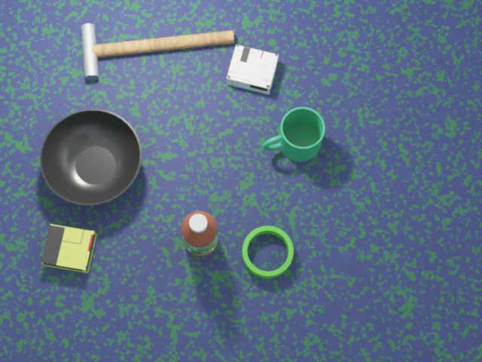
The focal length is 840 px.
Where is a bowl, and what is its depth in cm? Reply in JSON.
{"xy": [90, 157], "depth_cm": 160.6}
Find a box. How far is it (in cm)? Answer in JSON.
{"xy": [252, 69], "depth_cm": 163.2}
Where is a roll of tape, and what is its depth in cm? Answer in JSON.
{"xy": [276, 233], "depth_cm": 155.2}
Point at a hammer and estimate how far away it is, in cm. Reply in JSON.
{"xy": [141, 46], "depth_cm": 165.0}
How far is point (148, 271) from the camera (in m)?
1.55
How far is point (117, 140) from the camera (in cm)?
160.6
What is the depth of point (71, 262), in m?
1.52
